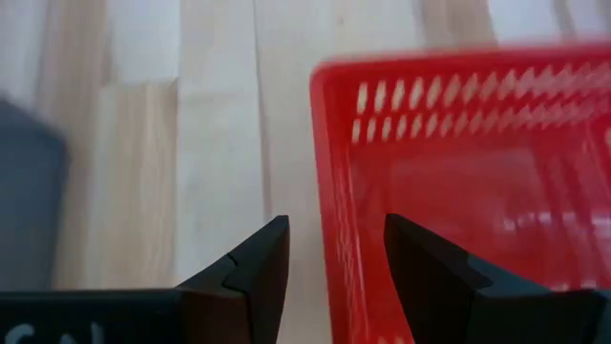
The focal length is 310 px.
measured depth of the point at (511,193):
14.6 centimetres
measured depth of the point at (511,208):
14.5 centimetres
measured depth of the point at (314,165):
15.4 centimetres
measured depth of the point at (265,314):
7.2 centimetres
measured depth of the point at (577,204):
14.4 centimetres
